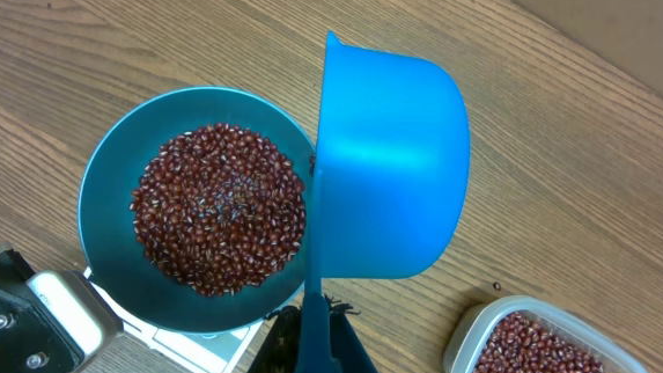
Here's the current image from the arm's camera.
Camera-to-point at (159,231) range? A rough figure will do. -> 29 centimetres
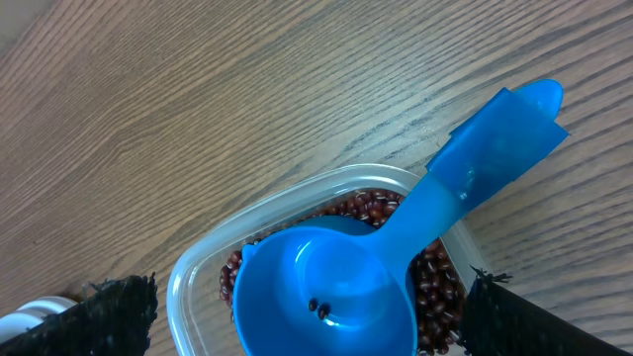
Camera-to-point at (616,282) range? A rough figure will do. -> 17 centimetres
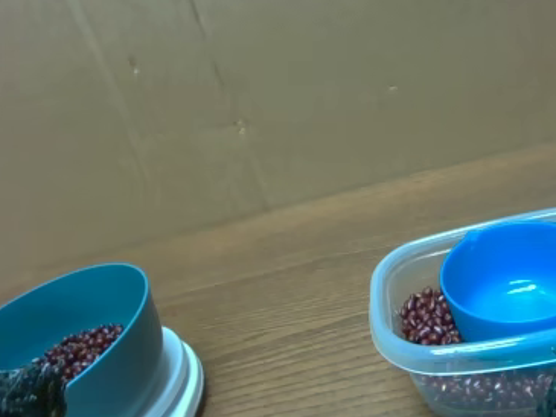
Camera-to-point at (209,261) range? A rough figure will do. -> 59 centimetres
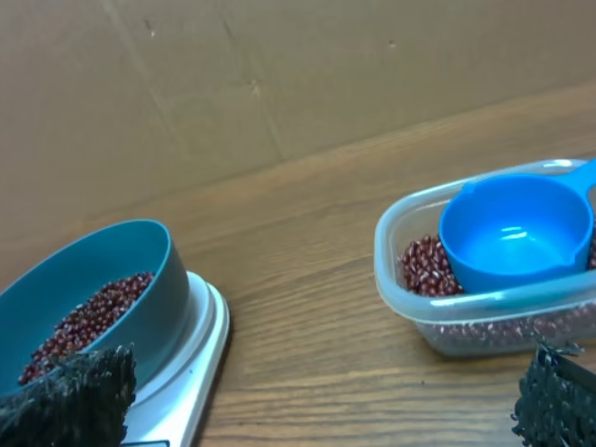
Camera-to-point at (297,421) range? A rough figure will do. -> 27 centimetres
